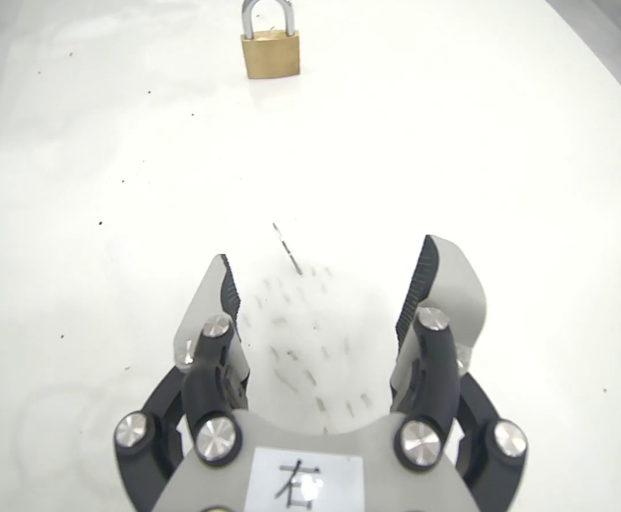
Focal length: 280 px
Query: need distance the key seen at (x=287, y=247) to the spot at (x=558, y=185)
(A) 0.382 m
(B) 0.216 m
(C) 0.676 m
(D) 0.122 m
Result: (B)
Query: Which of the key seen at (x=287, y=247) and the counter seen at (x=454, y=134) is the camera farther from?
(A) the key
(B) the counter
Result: (B)
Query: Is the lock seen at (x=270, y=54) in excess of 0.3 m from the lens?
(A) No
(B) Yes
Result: (A)
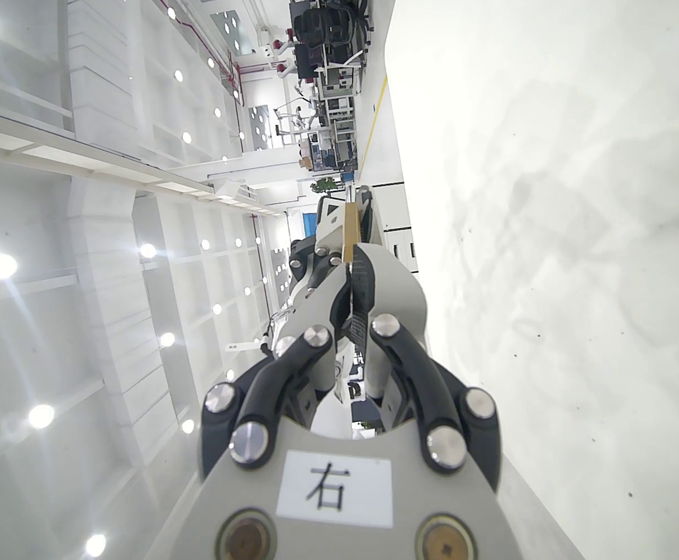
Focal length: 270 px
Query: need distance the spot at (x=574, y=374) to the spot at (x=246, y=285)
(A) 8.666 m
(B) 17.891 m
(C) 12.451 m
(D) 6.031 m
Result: (D)
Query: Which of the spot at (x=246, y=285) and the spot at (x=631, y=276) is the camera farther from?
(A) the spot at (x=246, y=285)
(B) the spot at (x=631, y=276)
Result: (A)
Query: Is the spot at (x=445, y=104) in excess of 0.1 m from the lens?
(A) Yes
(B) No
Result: (A)
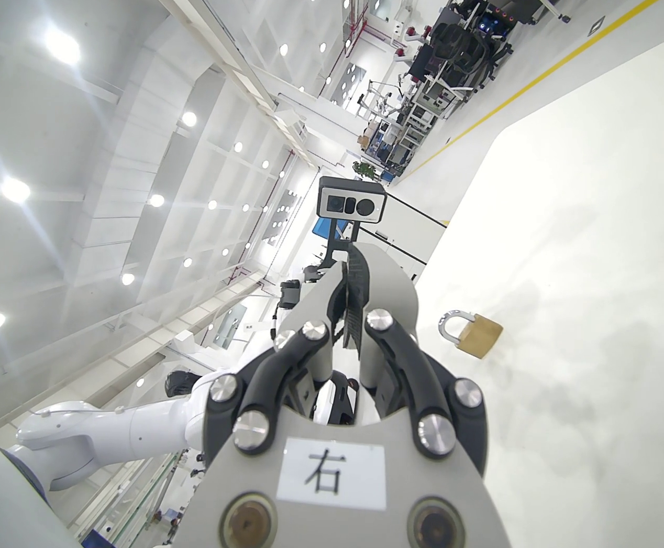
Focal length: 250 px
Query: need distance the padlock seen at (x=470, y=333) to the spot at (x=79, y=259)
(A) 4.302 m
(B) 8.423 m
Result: (A)
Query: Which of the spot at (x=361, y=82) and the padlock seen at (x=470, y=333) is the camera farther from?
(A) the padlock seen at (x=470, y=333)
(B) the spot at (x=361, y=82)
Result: (B)
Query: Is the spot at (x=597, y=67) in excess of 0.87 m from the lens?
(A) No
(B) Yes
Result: (B)
